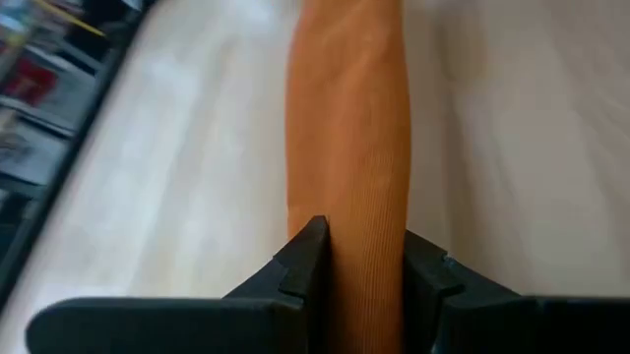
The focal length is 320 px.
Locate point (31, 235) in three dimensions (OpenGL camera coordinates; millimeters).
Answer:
(-390, -75, -429)

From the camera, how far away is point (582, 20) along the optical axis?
13.0 centimetres

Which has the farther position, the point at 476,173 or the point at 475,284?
the point at 476,173

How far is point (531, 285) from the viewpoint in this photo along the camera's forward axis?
0.337 feet

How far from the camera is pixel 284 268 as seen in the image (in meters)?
0.070

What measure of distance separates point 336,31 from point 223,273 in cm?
14.4

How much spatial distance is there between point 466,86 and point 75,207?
0.449 meters

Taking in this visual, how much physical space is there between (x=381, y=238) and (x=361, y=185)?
17 millimetres

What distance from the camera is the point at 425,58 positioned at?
0.556 ft

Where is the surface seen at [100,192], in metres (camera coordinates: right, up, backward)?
(-0.249, -0.014, -0.363)

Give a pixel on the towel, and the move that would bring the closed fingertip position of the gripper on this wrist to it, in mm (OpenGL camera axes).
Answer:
(344,117), offset (-1, 42, -5)

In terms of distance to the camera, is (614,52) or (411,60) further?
(411,60)

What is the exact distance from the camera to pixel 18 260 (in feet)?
1.354

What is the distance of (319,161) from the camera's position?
0.391 feet

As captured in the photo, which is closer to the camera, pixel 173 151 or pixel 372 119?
pixel 372 119

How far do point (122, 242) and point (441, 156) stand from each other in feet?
0.900

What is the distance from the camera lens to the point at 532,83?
0.429 ft

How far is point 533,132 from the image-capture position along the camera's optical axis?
0.123m
